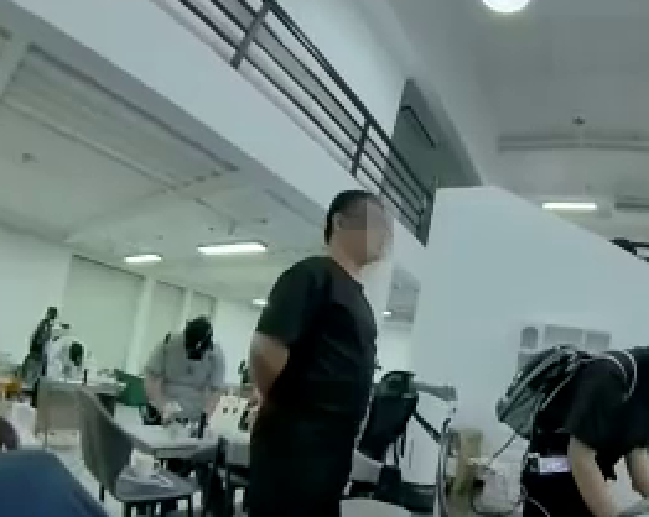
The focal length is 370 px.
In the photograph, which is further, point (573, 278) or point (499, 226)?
point (499, 226)

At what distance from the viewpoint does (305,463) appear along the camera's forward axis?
3.525ft

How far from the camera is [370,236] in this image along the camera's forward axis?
135.6 cm

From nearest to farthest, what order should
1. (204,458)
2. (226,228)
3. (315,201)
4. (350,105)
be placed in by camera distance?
(204,458)
(315,201)
(350,105)
(226,228)

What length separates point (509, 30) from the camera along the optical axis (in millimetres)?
5054

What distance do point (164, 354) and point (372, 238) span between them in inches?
84.19

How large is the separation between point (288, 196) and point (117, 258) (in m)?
4.60

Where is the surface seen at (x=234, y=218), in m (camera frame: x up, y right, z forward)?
(0.503, -1.124, 4.925)

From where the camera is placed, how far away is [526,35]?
4994mm

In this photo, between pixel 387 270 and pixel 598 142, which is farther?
pixel 598 142

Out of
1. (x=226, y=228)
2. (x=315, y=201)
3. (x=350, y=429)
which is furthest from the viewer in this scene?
(x=226, y=228)

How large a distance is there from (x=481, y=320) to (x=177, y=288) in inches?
225.85

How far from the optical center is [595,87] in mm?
5212

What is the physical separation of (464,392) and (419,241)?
8.133 feet

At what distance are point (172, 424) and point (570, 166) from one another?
8.54 meters

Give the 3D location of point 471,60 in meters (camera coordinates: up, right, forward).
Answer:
(3.423, 2.233, 5.864)

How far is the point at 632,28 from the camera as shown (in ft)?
13.10

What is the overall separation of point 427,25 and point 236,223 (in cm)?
371.3

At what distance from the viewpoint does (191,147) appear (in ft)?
11.22

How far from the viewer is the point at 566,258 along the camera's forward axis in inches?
153.25

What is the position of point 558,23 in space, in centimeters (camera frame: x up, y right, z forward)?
(363.8, 305.0, 455.5)

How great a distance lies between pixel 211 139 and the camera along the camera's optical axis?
2.80 m

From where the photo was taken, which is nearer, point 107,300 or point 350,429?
point 350,429
